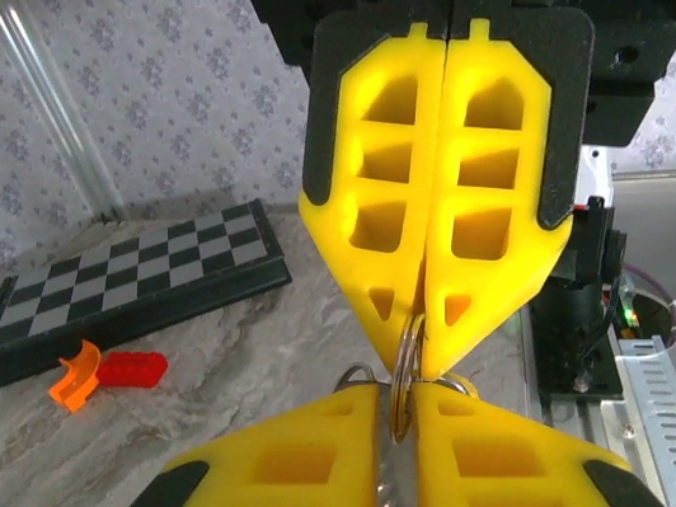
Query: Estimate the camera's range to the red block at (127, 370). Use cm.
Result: 51.9 centimetres.
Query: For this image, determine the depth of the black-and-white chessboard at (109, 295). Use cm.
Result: 59.8 centimetres.
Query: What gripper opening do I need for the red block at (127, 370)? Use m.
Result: 0.035 metres.
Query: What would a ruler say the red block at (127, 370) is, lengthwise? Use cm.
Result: 7.2 centimetres.
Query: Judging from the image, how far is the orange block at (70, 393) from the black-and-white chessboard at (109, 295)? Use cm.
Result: 12.7 centimetres.
